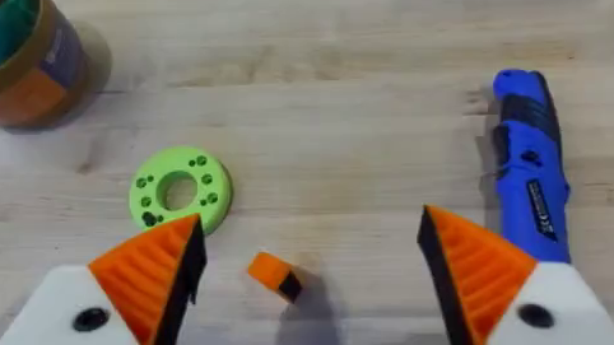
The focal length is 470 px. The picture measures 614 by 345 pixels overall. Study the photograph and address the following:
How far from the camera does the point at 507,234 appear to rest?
0.370 m

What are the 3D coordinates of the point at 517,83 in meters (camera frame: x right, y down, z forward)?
(0.184, -0.078, 0.408)

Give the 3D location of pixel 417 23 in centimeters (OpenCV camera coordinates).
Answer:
(11.3, -15.3, 48.0)

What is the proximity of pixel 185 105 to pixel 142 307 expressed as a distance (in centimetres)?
36.9

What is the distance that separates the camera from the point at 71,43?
449 millimetres

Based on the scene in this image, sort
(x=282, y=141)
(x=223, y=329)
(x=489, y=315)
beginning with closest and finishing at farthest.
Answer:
(x=489, y=315) → (x=223, y=329) → (x=282, y=141)

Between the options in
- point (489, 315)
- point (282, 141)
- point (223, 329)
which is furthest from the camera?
point (282, 141)

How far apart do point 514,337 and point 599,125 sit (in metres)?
0.388

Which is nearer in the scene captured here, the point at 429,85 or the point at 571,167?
the point at 571,167

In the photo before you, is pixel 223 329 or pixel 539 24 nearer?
pixel 223 329

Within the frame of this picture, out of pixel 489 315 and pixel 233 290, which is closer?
pixel 489 315

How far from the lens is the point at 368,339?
0.379 meters

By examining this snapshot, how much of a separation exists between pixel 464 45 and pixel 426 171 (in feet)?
0.461

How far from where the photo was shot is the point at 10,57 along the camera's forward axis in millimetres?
393

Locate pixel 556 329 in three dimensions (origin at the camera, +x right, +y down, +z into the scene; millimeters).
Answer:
(61, 38, 113)

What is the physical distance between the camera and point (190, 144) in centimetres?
45.6

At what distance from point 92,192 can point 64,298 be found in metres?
0.354

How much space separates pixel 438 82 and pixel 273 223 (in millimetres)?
210

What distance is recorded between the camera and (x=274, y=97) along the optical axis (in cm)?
46.6

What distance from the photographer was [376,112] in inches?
17.71

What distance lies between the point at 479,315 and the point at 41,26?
1.393ft

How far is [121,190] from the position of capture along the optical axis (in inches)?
17.57

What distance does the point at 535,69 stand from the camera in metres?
0.449
